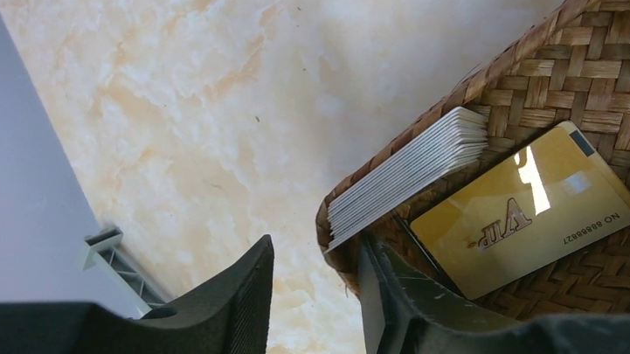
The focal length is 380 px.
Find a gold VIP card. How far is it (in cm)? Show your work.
Pixel: (550, 201)
Edges: (446, 272), (606, 166)
Size in the image = √((606 - 446)² + (272 - 166)²) = 192 px
Physical size ≈ 7.2 cm
Distance from the camera = focal length · physical size / size in the image = 380 · 7.2 / 192 = 14.2 cm
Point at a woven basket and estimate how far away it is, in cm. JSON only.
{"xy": [591, 71], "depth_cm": 13.9}
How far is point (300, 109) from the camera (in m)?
0.223
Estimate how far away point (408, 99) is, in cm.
19.5
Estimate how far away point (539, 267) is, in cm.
14.6
